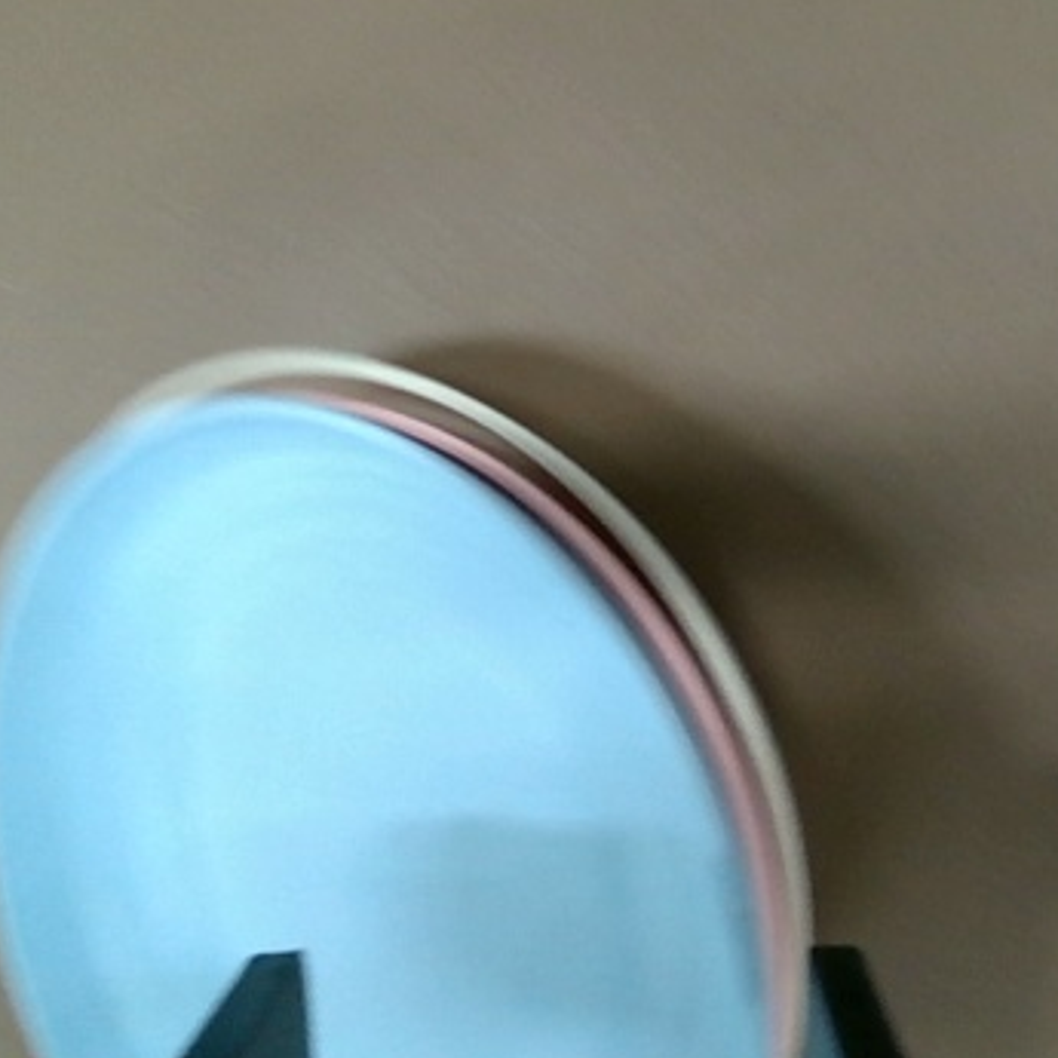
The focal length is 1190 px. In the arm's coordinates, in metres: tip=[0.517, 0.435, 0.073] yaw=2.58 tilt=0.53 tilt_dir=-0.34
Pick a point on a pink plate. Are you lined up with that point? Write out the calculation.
Pink plate: pixel (759, 829)
Where the gripper would land: (695, 867)
Gap right in the image ~ 0.013 m
Gap up in the image ~ 0.012 m
Image right, in the arm's axes = (cos(yaw), sin(yaw)) = (cos(2.58), sin(2.58)) = (-0.846, 0.533)
Image up, in the arm's axes = (-sin(yaw), cos(yaw)) = (-0.533, -0.846)
Move = gap right * image right + gap up * image up = 0.013 * (-0.846, 0.533) + 0.012 * (-0.533, -0.846) = (-0.017, -0.003) m
Target = tip + move = (0.517, 0.435) + (-0.017, -0.003) = (0.500, 0.432) m
Length of the move = sqrt((-0.017)**2 + (-0.003)**2) = 0.017 m
Lined up (within 0.02 m)? 0.017 < 0.02, so yes
